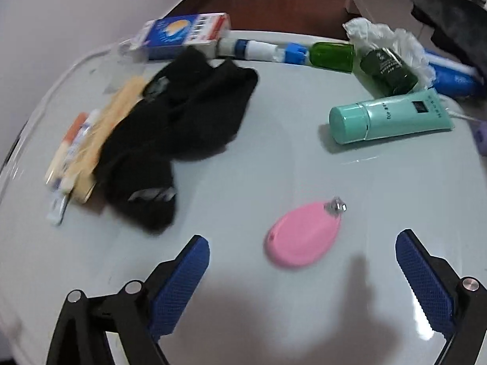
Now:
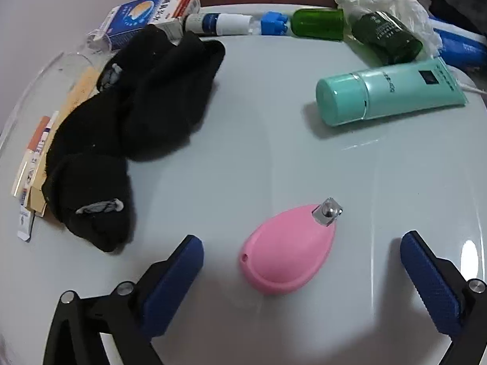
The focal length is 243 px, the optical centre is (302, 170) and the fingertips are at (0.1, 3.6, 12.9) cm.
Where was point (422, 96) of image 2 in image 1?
[413, 122]
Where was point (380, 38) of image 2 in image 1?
[383, 73]
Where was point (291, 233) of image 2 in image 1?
[307, 221]
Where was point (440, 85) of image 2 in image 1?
[429, 113]
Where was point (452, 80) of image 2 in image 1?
[441, 108]
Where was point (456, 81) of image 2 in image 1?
[445, 109]
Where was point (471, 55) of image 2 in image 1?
[461, 85]
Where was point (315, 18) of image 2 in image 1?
[330, 51]
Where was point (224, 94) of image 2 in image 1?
[255, 112]
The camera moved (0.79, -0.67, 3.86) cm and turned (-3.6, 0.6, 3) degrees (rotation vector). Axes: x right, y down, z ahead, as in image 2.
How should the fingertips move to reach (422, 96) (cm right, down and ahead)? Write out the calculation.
In image 1: (413, 122)
Lens distortion: too large to triangulate
Estimated depth ≈ 13.5 cm
Right of the camera ≈ 7.5 cm
Down from the camera ≈ -4.6 cm
From the fingertips = (right, down, depth) − fingertips = (7.5, -4.6, 13.5) − (0.1, 3.6, 12.9) = (7.4, -8.2, 0.6) cm
Would the fingertips close on that exact spot? no
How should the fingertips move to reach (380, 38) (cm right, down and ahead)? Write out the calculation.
In image 1: (383, 73)
Lens distortion: too large to triangulate
Estimated depth ≈ 15.2 cm
Right of the camera ≈ 5.7 cm
Down from the camera ≈ -9.6 cm
From the fingertips = (right, down, depth) − fingertips = (5.7, -9.6, 15.2) − (0.1, 3.6, 12.9) = (5.6, -13.2, 2.3) cm
Would the fingertips close on that exact spot? no
